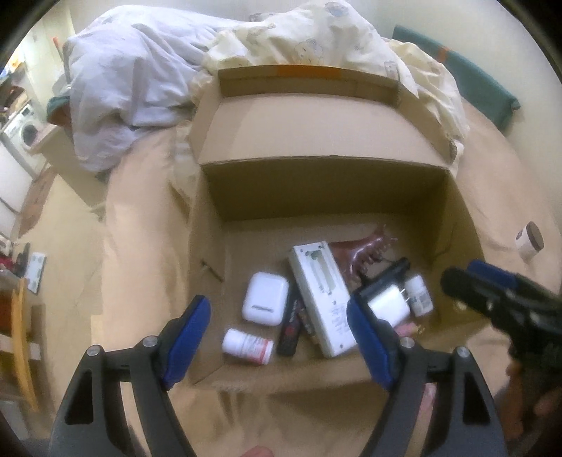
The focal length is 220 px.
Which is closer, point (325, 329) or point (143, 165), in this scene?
point (325, 329)

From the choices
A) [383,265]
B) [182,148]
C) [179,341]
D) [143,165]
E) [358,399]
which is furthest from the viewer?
[143,165]

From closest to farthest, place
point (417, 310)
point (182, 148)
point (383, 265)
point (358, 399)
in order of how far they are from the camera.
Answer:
point (358, 399) < point (417, 310) < point (383, 265) < point (182, 148)

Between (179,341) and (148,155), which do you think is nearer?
(179,341)

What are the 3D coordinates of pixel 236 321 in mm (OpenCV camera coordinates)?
(-45, 87, 216)

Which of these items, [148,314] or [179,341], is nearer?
[179,341]

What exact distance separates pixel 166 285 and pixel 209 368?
0.422 feet

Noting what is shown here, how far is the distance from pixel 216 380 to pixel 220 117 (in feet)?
0.869

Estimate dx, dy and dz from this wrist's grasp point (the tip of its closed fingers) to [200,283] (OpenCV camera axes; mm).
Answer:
(-61, 0, 28)

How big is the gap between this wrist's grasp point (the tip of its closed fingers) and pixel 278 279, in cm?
9.2

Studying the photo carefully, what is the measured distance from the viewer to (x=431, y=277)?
23.1 centimetres

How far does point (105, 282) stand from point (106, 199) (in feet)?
0.528

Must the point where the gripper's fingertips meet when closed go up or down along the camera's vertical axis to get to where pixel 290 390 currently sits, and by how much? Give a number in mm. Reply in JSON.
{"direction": "down", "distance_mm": 59}

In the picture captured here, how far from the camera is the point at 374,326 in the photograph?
0.269 ft

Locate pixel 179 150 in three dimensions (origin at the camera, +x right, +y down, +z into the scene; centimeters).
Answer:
(-14.7, -13.1, 27.7)

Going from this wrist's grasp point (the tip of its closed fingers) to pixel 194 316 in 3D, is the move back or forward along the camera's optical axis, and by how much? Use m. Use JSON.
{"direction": "back", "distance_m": 0.039}

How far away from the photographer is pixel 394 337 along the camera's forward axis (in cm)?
7.3

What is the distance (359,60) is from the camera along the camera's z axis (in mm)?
258

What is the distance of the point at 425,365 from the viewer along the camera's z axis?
0.178ft

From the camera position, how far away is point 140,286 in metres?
0.230

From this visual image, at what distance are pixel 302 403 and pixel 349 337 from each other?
86 millimetres

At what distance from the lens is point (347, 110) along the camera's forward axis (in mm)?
237

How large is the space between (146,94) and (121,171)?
0.186 metres

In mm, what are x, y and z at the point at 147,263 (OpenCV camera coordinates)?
(-170, 32, 243)

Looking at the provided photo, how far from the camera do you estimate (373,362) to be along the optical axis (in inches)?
2.81

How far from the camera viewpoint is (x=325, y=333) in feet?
0.609

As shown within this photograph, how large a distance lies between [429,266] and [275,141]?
0.248m
